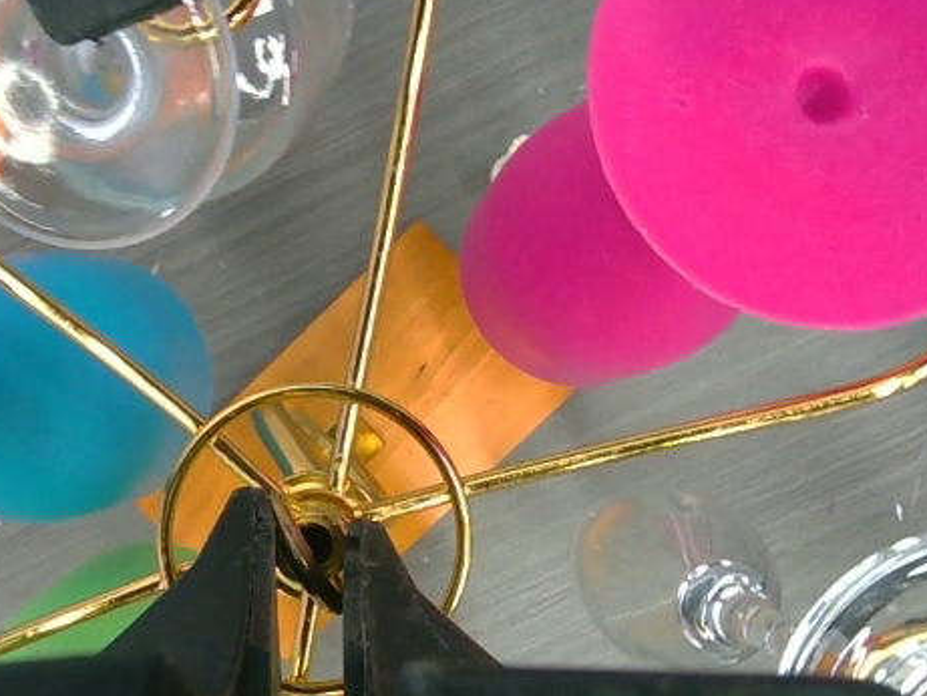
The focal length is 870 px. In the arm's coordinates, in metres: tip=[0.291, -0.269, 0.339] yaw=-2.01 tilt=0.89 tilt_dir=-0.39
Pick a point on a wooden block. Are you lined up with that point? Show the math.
Wooden block: at (481, 405)
Where the gripper would land, going straight down: (367, 471)
Gap right in the image: about 0.059 m
Gap up in the image: about 0.036 m
Image right, in the arm's axes = (cos(yaw), sin(yaw)) = (cos(-2.01), sin(-2.01)) = (-0.425, -0.905)
Image up, in the arm's axes = (-sin(yaw), cos(yaw)) = (0.905, -0.425)
Move = gap right * image right + gap up * image up = 0.059 * (-0.425, -0.905) + 0.036 * (0.905, -0.425) = (0.008, -0.069) m
New position = tip + move = (0.291, -0.269) + (0.008, -0.069) = (0.299, -0.338) m
Distance to move = sqrt(0.008^2 + (-0.069)^2) = 0.069 m
Lined up (within 0.02 m)? 0.069 >= 0.02, so no
